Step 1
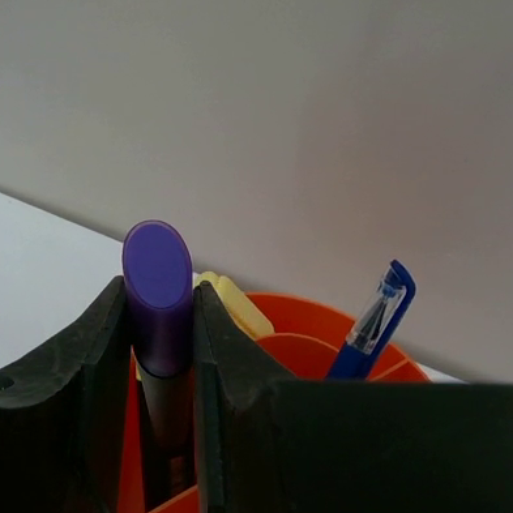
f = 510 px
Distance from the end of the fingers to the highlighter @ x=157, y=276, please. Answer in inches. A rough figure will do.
1 inch
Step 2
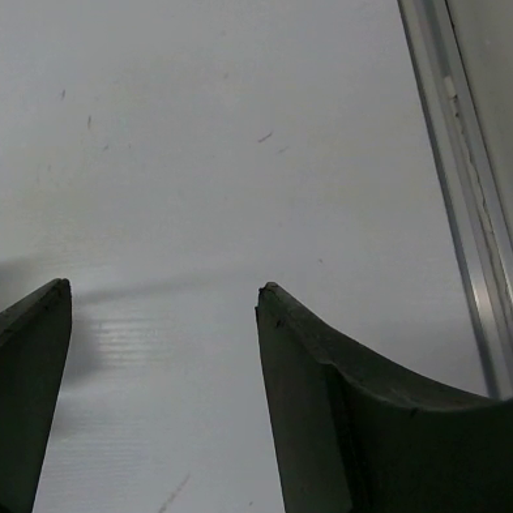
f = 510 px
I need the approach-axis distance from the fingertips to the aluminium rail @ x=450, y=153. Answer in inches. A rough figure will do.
8 inches
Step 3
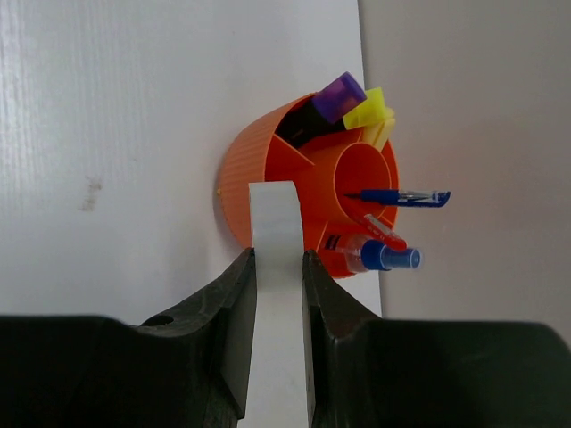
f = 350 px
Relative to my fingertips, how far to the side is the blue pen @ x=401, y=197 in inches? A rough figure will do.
right by 3 inches
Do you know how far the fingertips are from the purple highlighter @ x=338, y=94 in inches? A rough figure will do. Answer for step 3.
6 inches
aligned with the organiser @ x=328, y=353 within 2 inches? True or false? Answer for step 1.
false
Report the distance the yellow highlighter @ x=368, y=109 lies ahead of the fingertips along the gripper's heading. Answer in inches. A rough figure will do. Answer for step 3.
6 inches
